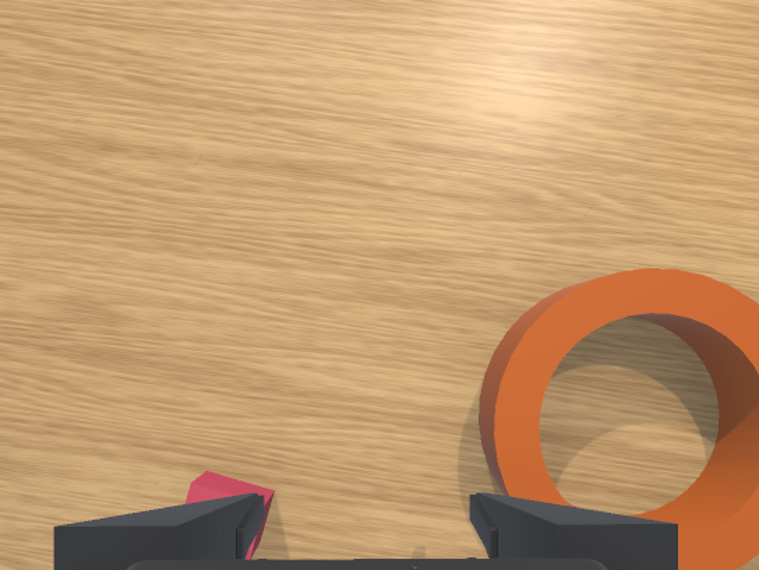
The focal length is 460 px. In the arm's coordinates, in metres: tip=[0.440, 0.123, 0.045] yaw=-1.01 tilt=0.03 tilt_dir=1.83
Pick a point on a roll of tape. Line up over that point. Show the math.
Roll of tape: pixel (745, 384)
Going straight down, the gripper lands at: (369, 470)
Gap right in the picture ≈ 0.130 m
Gap up in the picture ≈ 0.034 m
Picture right, in the arm's axes = (cos(yaw), sin(yaw)) = (cos(-1.01), sin(-1.01)) = (0.532, -0.847)
Picture up, in the arm's axes = (-sin(yaw), cos(yaw)) = (0.847, 0.532)
Move = gap right · picture right + gap up · picture up = 0.130 · (0.532, -0.847) + 0.034 · (0.847, 0.532) = (0.098, -0.092) m
Goal = tip + move = (0.440, 0.123) + (0.098, -0.092) = (0.538, 0.031) m
Length of the move = √(0.098² + (-0.092)²) = 0.134 m
Lined up before the move (within 0.02 m)? 0.134 ≥ 0.02, so no
